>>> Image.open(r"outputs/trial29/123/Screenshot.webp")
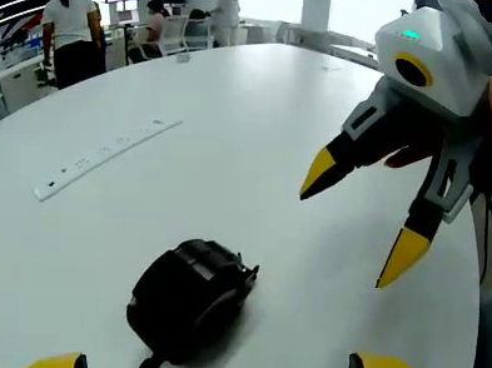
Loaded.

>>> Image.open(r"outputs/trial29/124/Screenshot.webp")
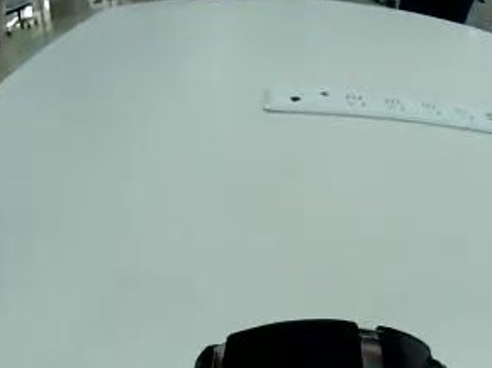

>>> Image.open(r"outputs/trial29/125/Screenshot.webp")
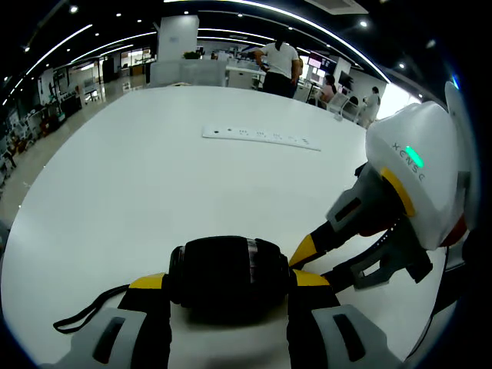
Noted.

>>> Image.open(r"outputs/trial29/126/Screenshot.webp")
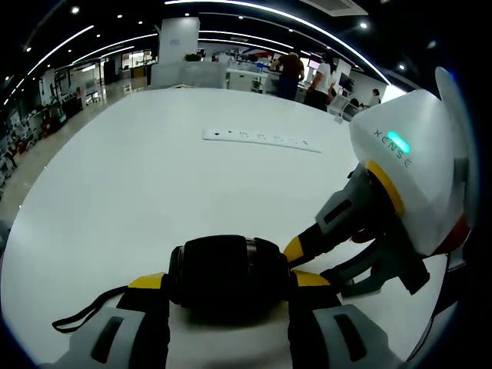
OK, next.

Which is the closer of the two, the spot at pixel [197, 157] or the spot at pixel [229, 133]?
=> the spot at pixel [197, 157]
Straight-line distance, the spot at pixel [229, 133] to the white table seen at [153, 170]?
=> about 8 inches
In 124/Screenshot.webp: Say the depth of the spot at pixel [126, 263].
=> about 8 inches
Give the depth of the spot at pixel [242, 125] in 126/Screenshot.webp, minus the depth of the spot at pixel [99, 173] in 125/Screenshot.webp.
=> 8 inches
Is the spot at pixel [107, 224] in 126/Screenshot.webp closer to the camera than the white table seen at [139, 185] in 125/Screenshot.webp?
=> yes
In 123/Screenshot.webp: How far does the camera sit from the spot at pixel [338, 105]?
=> about 27 inches
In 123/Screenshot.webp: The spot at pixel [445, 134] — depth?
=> about 6 inches
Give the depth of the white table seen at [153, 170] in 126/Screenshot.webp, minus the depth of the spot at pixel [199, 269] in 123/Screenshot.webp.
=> 4 inches
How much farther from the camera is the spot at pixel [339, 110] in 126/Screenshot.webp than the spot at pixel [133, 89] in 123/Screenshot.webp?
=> 71 inches
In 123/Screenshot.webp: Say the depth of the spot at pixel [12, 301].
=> about 7 inches
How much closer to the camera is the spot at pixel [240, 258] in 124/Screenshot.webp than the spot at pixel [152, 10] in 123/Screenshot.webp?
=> 100 inches
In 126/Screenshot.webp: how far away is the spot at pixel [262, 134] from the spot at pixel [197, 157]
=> about 7 inches
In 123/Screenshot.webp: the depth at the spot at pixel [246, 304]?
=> about 8 inches
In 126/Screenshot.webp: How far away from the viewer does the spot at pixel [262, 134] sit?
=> about 15 inches
